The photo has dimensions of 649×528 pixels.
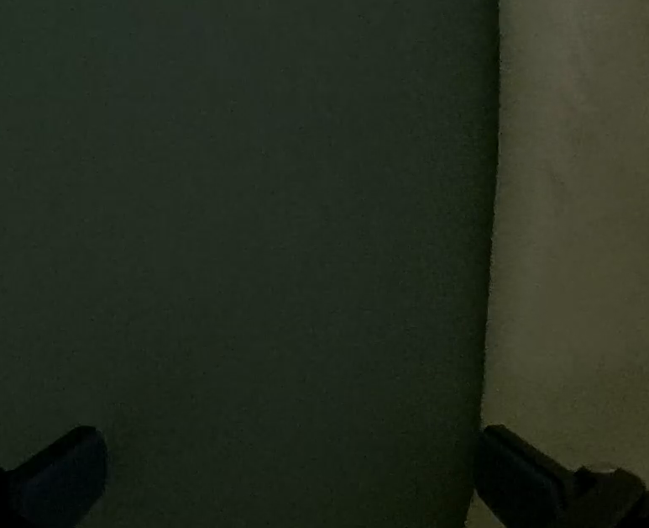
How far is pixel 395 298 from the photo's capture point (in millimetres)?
170

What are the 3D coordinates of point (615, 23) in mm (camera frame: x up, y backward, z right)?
(83, -192, 101)

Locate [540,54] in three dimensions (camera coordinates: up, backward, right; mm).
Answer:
(67, -186, 69)

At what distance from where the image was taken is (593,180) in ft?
0.582

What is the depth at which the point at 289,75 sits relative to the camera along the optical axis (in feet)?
0.613

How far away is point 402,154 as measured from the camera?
0.590 ft

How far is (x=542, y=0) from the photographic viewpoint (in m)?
0.192

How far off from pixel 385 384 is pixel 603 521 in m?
0.088

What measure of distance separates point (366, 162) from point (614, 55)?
0.312ft

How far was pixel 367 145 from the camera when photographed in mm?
181

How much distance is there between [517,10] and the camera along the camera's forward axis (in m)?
0.190

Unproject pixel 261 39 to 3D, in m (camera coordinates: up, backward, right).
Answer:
(0.071, -0.190, -0.019)

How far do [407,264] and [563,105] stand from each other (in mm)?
72

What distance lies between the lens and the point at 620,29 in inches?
7.53

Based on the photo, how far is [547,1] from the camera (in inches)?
7.55

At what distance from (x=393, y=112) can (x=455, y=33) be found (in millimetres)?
37
